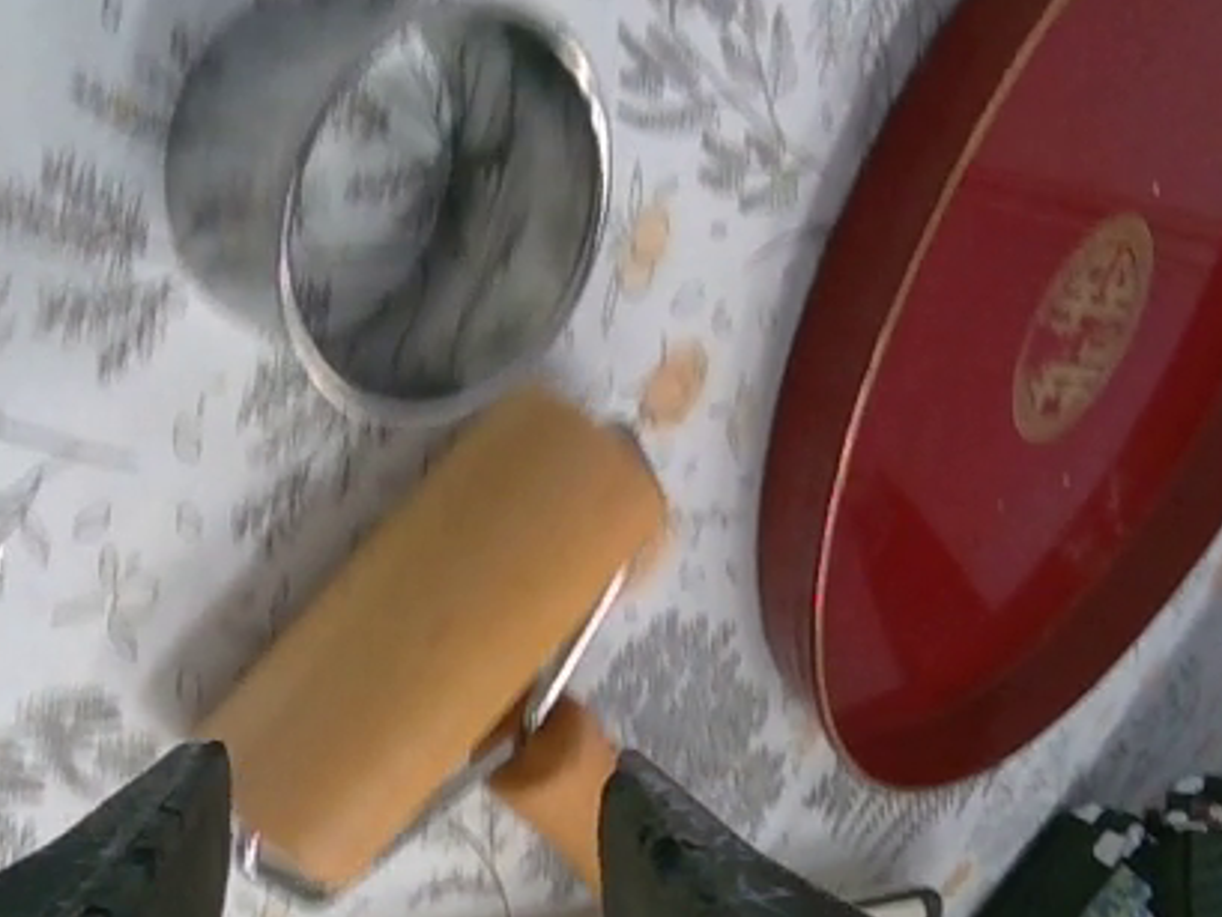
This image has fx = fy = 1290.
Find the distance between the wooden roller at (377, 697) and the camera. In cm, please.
The depth is 22.6 cm.
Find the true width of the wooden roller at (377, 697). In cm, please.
My estimate is 4.0 cm.
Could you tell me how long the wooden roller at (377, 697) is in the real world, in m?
I'd guess 0.095 m.
